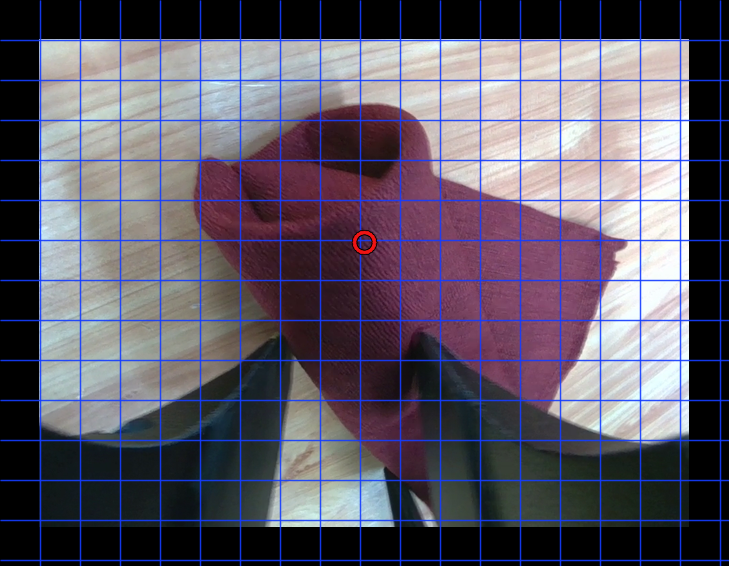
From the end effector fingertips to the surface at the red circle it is 5 cm.
